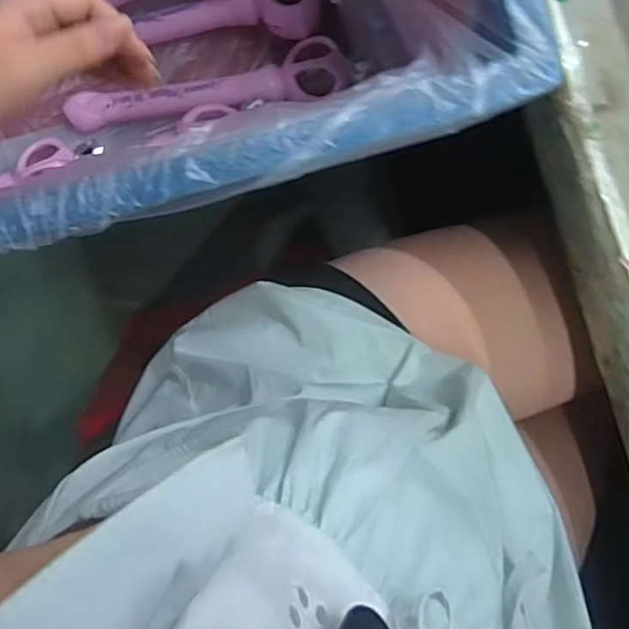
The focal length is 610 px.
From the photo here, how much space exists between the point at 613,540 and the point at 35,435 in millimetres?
888

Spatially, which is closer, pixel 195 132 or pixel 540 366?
pixel 195 132

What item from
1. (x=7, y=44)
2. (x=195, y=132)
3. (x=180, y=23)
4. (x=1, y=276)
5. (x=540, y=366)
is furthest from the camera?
(x=1, y=276)

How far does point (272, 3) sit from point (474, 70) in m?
0.39

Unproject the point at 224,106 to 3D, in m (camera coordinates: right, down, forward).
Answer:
(-0.103, -0.239, 0.659)

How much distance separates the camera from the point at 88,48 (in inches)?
10.82

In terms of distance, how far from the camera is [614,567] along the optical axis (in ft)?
1.93

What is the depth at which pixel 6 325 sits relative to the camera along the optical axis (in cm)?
104.5

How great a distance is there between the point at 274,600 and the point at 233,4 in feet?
2.04

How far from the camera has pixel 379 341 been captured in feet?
1.50

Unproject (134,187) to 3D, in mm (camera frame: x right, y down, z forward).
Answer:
(-107, -75, 343)

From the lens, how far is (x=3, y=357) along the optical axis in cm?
104.1

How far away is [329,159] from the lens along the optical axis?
344mm

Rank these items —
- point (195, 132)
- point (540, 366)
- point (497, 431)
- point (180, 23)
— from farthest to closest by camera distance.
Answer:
point (180, 23) → point (540, 366) → point (497, 431) → point (195, 132)

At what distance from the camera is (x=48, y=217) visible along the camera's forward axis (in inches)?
13.54

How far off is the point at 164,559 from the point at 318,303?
0.33 m

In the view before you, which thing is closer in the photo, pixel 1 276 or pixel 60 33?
pixel 60 33

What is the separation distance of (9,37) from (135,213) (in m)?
0.12

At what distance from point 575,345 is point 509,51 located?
232 mm

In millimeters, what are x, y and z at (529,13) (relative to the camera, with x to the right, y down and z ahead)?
(123, -174, 338)

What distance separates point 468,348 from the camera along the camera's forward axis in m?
0.47

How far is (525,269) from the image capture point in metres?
0.48

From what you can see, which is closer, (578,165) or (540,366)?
(578,165)
